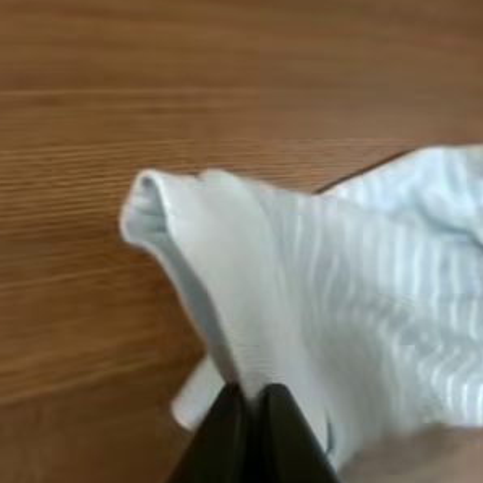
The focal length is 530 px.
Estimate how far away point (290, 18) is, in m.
0.261
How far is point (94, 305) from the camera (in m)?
0.195
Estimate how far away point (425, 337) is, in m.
0.260
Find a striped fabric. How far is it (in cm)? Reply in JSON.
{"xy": [433, 294], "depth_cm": 26.7}
